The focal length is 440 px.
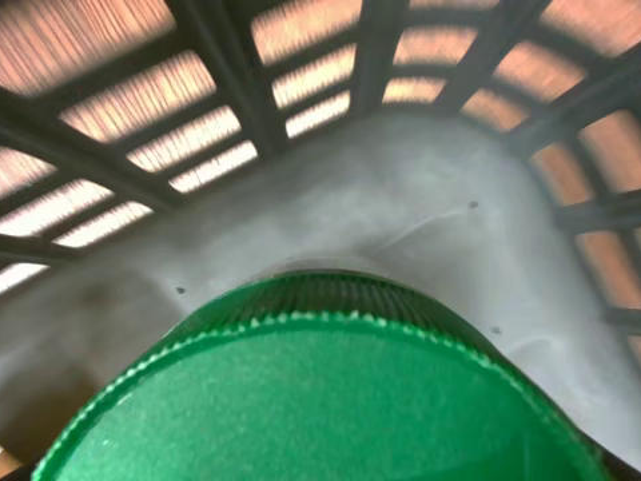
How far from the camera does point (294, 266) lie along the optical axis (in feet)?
0.493

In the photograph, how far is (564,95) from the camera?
0.103 metres

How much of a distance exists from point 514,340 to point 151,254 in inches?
5.11

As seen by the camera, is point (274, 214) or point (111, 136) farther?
point (274, 214)

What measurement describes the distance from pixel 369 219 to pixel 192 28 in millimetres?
93

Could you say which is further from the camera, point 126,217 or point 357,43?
point 126,217

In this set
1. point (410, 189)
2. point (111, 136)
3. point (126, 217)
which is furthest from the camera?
point (410, 189)

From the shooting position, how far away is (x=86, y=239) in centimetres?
12.8

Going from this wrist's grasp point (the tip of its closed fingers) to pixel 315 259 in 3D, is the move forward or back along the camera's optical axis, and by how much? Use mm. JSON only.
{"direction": "forward", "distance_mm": 55}

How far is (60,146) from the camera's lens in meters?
0.081

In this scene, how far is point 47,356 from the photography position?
0.150 meters

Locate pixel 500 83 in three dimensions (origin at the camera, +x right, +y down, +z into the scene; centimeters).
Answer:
(4.8, -4.2, 11.4)

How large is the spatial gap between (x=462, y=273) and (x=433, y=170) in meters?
0.037

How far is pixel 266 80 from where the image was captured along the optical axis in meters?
0.094

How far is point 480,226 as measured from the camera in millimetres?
149

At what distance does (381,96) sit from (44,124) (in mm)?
88

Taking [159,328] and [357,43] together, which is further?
[159,328]

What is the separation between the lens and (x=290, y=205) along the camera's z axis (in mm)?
150

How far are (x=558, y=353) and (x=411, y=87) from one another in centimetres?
10.5

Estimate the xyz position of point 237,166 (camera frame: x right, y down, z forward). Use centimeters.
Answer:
(-2.5, -2.2, 13.2)

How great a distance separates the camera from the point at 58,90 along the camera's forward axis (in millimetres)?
67

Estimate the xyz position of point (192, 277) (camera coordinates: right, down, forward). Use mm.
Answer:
(-44, 13, 150)

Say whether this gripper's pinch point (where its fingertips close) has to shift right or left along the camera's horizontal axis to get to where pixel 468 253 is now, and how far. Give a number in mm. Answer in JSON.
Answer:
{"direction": "right", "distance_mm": 50}

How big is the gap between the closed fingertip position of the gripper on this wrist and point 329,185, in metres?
0.076

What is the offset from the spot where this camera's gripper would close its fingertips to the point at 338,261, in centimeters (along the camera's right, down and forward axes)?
(0.5, -2.7, 5.5)

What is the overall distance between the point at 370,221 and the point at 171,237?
0.069m

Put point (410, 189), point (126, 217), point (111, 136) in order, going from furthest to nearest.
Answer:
point (410, 189) > point (126, 217) > point (111, 136)
